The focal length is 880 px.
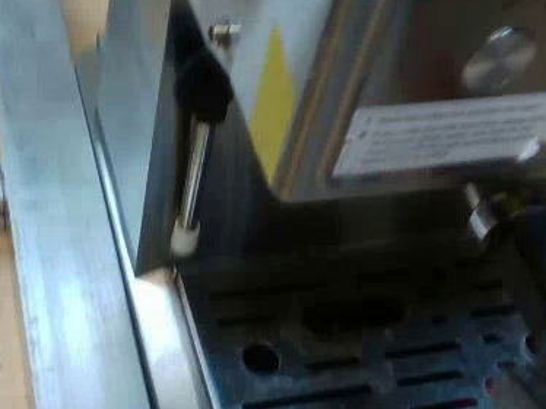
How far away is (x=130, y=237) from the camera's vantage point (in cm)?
43.8

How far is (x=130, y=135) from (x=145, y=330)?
0.094 m

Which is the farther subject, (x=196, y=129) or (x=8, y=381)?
(x=8, y=381)

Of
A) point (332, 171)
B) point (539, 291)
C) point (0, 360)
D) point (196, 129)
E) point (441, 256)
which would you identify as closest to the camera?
point (332, 171)

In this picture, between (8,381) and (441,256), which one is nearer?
(8,381)

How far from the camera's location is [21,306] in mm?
416

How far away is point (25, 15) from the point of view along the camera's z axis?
0.556 meters

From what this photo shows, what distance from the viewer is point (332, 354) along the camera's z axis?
0.423 m

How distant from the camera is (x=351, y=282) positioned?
1.495 feet

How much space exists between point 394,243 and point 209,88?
0.571ft

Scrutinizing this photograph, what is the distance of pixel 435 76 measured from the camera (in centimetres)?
23.1

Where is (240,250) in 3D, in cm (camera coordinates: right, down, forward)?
(-1.6, 2.3, 44.0)

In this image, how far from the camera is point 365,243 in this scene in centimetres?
47.2

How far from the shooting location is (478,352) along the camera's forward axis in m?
0.443

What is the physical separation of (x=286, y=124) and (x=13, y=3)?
1.249 feet

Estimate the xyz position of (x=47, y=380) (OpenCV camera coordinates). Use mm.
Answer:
(-101, 79, 388)

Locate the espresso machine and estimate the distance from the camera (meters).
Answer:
(418, 9), 0.211 meters

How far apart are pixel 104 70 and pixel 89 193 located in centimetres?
6.8
